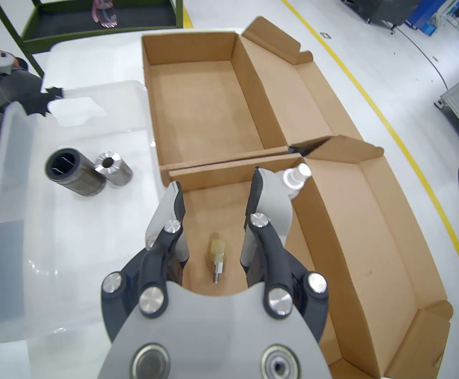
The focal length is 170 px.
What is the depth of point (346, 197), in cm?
28.7
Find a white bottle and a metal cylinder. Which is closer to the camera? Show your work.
White bottle: pixel (294, 178), depth ≈ 19.2 cm
Metal cylinder: pixel (70, 177), depth ≈ 22.3 cm
Depths: 19.2 < 22.3
Closer: white bottle
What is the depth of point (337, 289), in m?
0.240
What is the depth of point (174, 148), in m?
0.329
